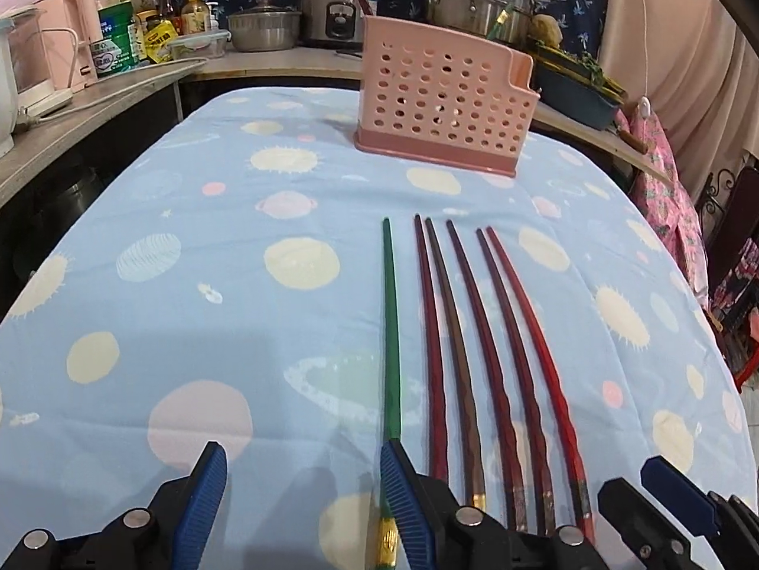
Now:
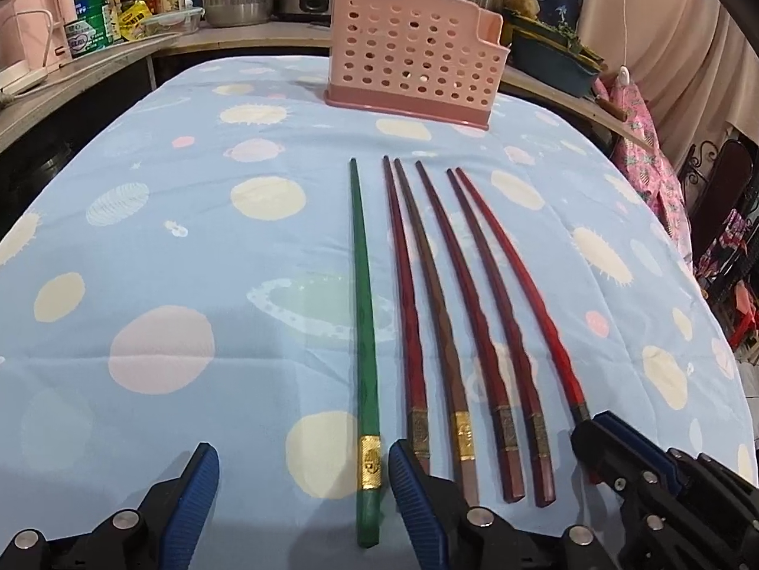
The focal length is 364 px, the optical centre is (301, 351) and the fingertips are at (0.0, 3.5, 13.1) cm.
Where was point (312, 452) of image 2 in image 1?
[343, 533]
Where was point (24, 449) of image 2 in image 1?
[64, 511]
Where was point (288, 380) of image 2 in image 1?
[322, 463]
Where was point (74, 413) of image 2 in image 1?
[115, 482]
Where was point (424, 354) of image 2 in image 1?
[449, 437]
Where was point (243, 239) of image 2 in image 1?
[278, 311]
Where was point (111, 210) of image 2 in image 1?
[142, 265]
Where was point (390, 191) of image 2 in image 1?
[422, 257]
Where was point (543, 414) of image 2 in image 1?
[552, 493]
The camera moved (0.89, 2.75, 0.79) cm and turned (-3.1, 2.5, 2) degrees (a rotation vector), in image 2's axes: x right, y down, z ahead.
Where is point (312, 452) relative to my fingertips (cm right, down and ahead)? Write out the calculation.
In image 1: (343, 533)
Lens distortion: too large to triangulate
Depth ≈ 12.8 cm
Right of the camera = (x − centre x) × depth / focal length = (312 − 301) × 12.8 / 364 = 0.4 cm
Down from the camera = (y − centre y) × depth / focal length = (452 − 351) × 12.8 / 364 = 3.6 cm
From the fingertips = (right, down, depth) − fingertips = (0.4, 3.6, 12.8) − (0.0, 3.5, 13.1) = (0.4, 0.1, -0.3) cm
Between the fingers? yes
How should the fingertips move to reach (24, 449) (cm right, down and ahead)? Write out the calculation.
In image 1: (64, 511)
Lens distortion: too large to triangulate
Depth ≈ 12.0 cm
Right of the camera ≈ -12.1 cm
Down from the camera ≈ 4.3 cm
From the fingertips = (right, down, depth) − fingertips = (-12.1, 4.3, 12.0) − (0.0, 3.5, 13.1) = (-12.1, 0.8, -1.1) cm
Between the fingers? no
